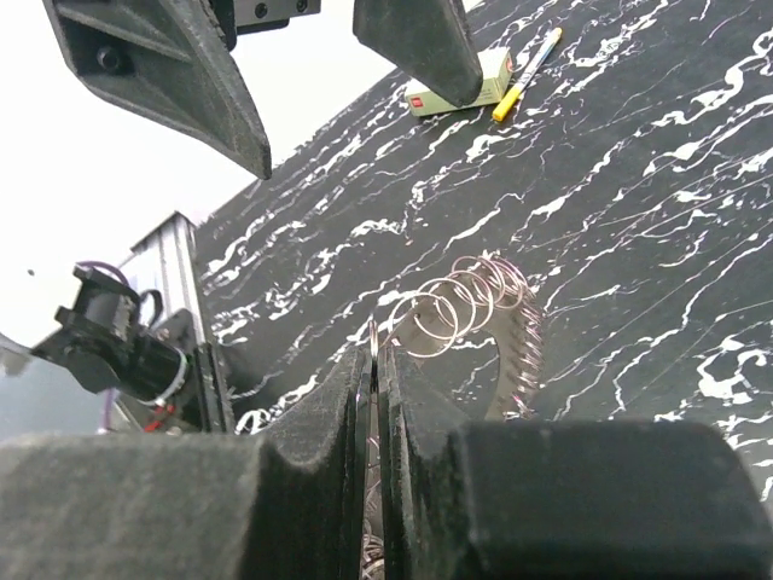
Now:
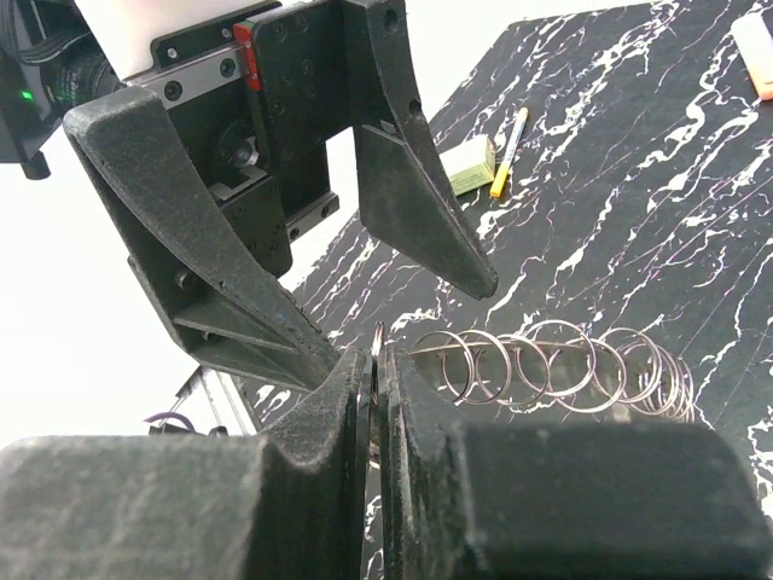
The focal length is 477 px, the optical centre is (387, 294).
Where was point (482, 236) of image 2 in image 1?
[470, 159]
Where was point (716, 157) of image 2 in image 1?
[736, 133]
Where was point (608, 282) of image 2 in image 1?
[577, 238]
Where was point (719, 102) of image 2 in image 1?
[764, 71]
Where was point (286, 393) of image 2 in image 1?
[234, 271]
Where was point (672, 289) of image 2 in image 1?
[637, 262]
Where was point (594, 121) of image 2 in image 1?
[626, 61]
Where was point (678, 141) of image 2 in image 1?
[703, 106]
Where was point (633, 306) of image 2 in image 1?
[593, 269]
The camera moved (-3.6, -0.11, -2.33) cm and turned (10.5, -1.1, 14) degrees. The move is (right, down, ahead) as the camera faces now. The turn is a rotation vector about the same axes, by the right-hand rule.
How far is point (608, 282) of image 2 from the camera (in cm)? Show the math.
In image 1: (577, 238)
Lens distortion: small
Corrected for the turn = (577, 238) rotated by (-10.5, 1.1, -14) degrees = (576, 280)
Shift in x = 576 − 608 = -32 px
Pixels from centre = 576 − 387 = 189 px
Depth = (focal length × move right − pixels from centre × move ahead) ÷ shift = (477 × (-3.6) − 189 × (-2.33)) ÷ (-32) = (-1717.2 − (-440.37)) ÷ (-32) = -1276.83 ÷ (-32) = 39.9 cm
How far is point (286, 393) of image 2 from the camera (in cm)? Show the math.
In image 1: (234, 271)
Lens distortion: small
Corrected for the turn = (234, 271) rotated by (-10.5, 1.1, -14) degrees = (251, 395)
Shift in x = 251 − 286 = -35 px
Pixels from centre = 251 − 387 = -136 px
Depth = (focal length × move right − pixels from centre × move ahead) ÷ shift = (477 × (-3.6) − (-136) × (-2.33)) ÷ (-35) = (-1717.2 − 316.88) ÷ (-35) = -2034.08 ÷ (-35) = 58.1 cm
